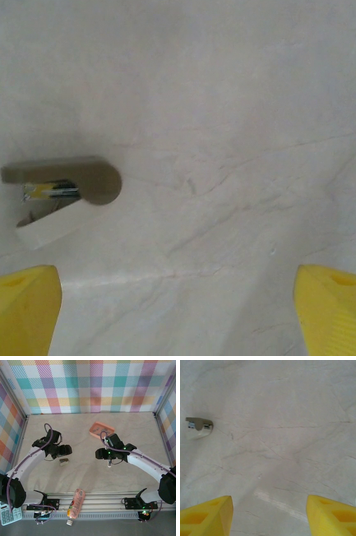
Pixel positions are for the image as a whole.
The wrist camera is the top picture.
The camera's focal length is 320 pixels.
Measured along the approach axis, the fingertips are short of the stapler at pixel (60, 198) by 9.1 cm.
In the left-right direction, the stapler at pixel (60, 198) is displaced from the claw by 6.7 cm to the left.
